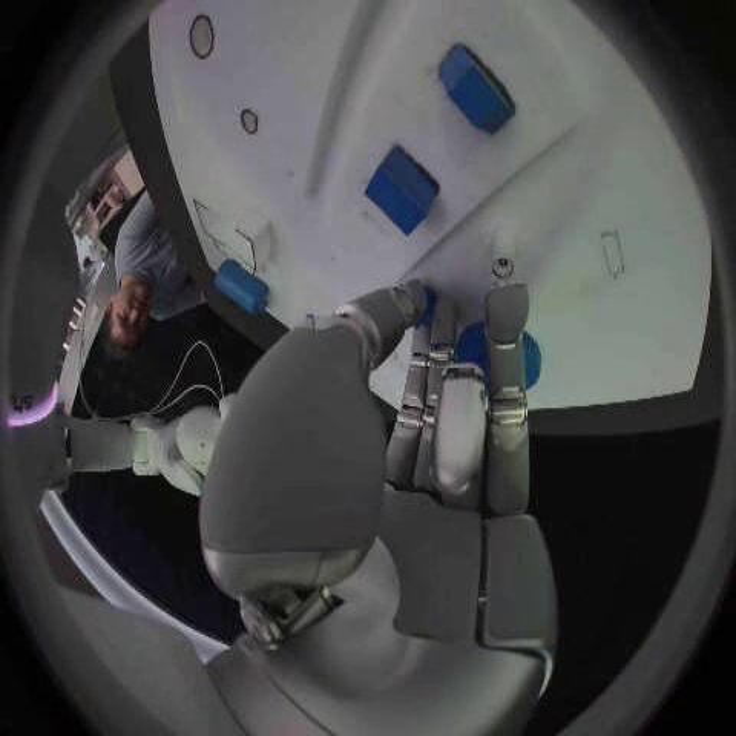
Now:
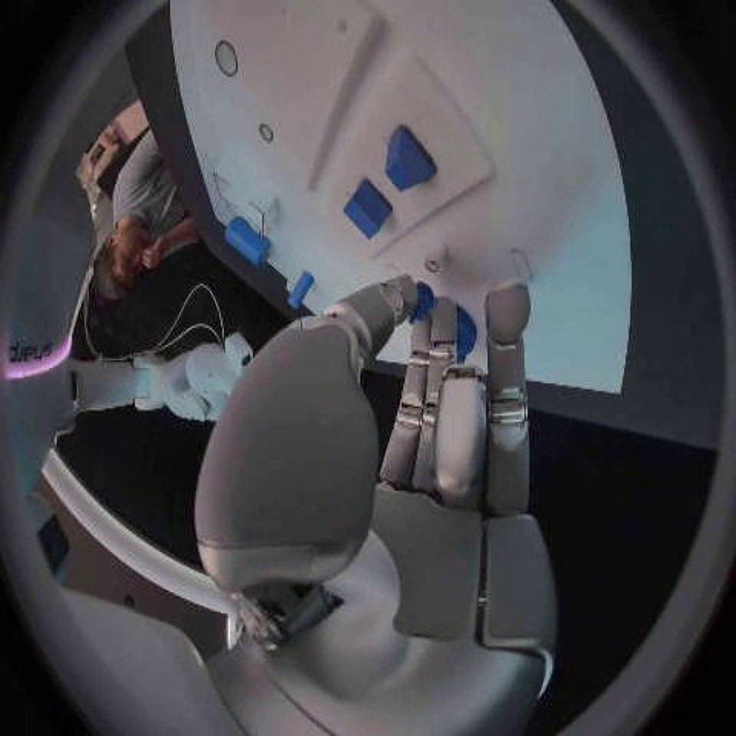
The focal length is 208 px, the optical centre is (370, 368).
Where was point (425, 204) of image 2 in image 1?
[494, 171]
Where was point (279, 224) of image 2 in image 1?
[275, 258]
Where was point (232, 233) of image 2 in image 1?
[222, 278]
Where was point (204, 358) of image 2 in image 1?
[200, 420]
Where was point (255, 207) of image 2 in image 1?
[243, 236]
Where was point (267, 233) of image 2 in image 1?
[262, 274]
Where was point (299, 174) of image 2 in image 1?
[295, 169]
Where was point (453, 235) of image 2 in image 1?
[524, 223]
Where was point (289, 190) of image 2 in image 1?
[282, 204]
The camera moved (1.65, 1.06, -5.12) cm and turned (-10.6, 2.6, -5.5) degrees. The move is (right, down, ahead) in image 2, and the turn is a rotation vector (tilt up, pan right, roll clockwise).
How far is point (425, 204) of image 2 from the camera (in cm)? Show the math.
Same point in image 1: (494, 171)
Lens distortion: too large to triangulate
Depth by eye ≈ 9.3 cm
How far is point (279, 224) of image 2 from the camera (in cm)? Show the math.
Same point in image 1: (275, 258)
Lens distortion: too large to triangulate
Depth by eye ≈ 19.7 cm
